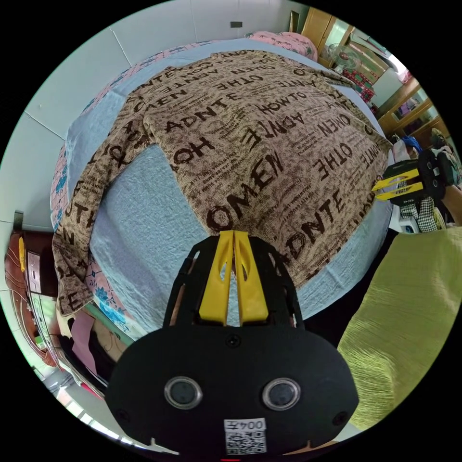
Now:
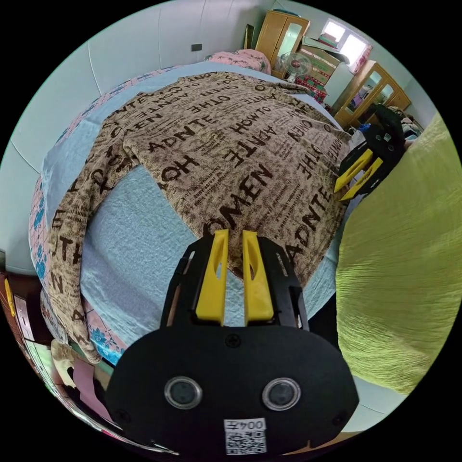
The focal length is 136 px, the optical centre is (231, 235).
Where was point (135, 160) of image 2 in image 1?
[153, 138]
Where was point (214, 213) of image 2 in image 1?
[221, 200]
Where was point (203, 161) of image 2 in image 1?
[219, 145]
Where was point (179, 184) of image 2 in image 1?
[189, 168]
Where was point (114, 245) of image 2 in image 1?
[126, 218]
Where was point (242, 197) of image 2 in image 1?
[251, 186]
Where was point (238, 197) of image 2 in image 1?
[249, 186]
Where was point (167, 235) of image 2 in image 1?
[172, 216]
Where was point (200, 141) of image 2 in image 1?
[220, 123]
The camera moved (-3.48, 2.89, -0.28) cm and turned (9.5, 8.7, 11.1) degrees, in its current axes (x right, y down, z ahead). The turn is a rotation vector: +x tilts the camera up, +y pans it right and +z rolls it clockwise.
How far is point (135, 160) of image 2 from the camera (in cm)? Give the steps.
Same point in image 1: (153, 138)
Lens distortion: too large to triangulate
Depth ≈ 24.0 cm
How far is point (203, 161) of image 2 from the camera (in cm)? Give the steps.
Same point in image 1: (219, 145)
Lens distortion: too large to triangulate
Depth ≈ 27.2 cm
